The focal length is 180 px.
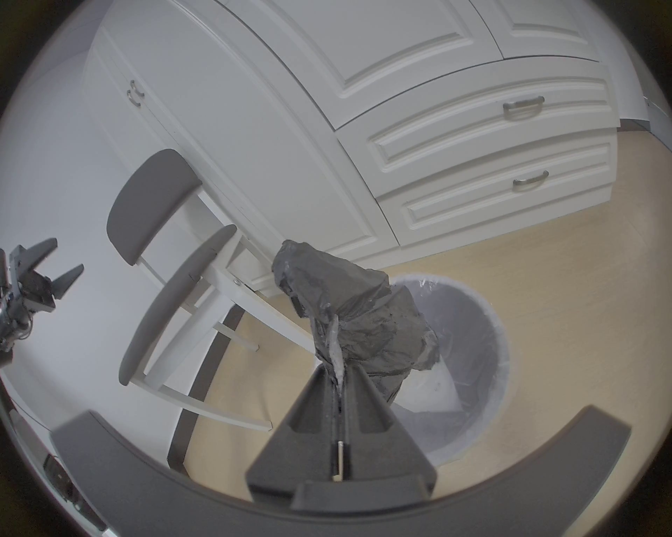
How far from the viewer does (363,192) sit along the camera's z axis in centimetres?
43.2

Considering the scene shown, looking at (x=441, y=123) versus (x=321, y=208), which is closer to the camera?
(x=441, y=123)

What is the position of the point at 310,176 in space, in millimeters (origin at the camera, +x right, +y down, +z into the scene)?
(-65, -234, 426)

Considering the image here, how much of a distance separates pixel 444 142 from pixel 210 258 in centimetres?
47.0

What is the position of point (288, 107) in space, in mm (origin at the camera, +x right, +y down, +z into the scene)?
(-103, -350, 305)

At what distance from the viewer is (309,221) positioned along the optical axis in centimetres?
53.4

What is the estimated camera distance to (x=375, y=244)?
54.9cm

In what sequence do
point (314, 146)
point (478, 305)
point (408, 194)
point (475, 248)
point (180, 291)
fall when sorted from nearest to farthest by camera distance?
point (478, 305), point (180, 291), point (314, 146), point (408, 194), point (475, 248)

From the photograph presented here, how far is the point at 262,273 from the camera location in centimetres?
80.9

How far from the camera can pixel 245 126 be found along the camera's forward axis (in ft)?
1.13

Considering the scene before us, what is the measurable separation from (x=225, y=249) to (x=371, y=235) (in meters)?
0.39

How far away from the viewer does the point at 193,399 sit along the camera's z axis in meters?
0.31

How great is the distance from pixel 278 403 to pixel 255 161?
0.72 meters

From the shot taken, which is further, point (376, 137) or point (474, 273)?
point (474, 273)

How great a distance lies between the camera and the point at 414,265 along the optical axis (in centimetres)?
56.0

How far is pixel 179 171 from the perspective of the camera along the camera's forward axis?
39.1 cm

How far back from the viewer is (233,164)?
428mm

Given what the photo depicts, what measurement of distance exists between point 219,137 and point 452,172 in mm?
590

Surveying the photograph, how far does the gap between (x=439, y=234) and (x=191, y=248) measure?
1.07 m

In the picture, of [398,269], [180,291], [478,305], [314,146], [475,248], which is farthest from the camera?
[398,269]

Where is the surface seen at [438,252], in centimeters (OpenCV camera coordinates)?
(32.3, -5.2, 52.4)

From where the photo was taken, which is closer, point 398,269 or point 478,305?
point 478,305

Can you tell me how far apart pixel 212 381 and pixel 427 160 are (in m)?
1.28
